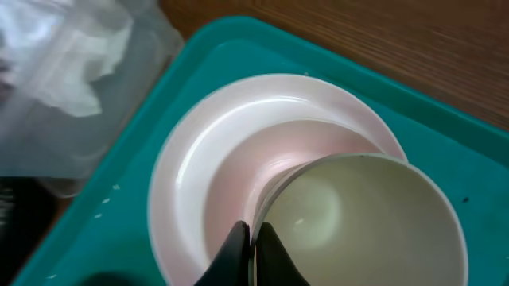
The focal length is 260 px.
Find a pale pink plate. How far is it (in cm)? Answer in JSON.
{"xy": [215, 168], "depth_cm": 21.1}
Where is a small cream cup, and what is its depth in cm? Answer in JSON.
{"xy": [374, 222], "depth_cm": 12.7}
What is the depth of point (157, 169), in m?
0.206
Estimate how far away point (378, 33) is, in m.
0.219
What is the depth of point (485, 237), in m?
0.166
